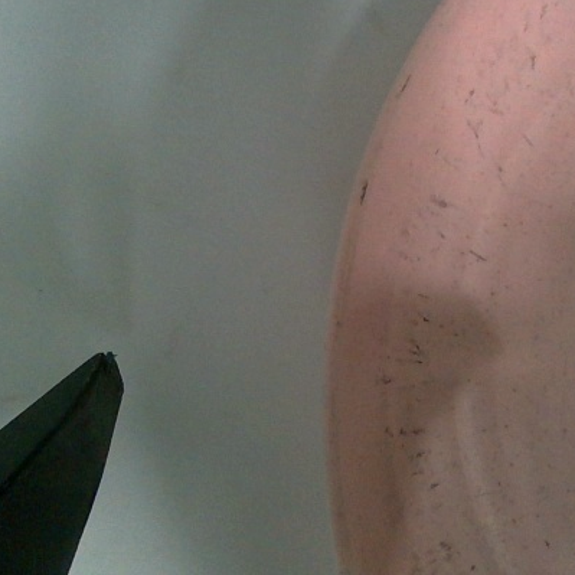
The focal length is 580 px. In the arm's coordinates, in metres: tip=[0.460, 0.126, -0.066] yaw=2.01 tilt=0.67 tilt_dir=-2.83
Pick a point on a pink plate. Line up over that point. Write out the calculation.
Pink plate: at (552, 206)
Spot straight below the gripper: (327, 354)
Gap right in the picture ≈ 0.047 m
Gap up in the picture ≈ 0.031 m
Picture right, in the arm's axes = (cos(yaw), sin(yaw)) = (cos(2.01), sin(2.01)) = (-0.425, 0.905)
Picture up, in the arm's axes = (-sin(yaw), cos(yaw)) = (-0.905, -0.425)
Move = gap right · picture right + gap up · picture up = 0.047 · (-0.425, 0.905) + 0.031 · (-0.905, -0.425) = (-0.048, 0.029) m
New position = tip + move = (0.460, 0.126) + (-0.048, 0.029) = (0.412, 0.155) m
Distance to move = √((-0.048)² + 0.029²) = 0.056 m
Already lined up (within 0.02 m)? 0.056 ≥ 0.02, so no
